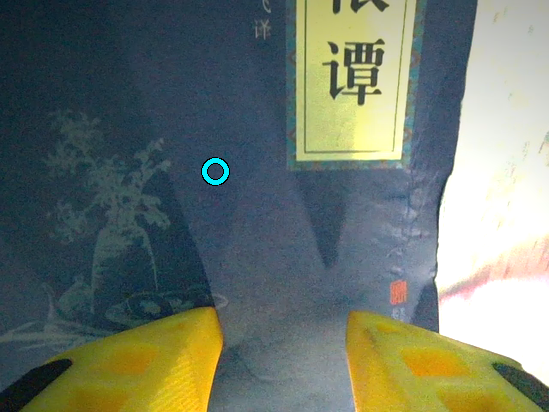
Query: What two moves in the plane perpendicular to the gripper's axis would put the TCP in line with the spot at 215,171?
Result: 0.7 in to the left; 1.6 in up
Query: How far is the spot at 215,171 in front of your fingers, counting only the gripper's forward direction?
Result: Around 0.7 in
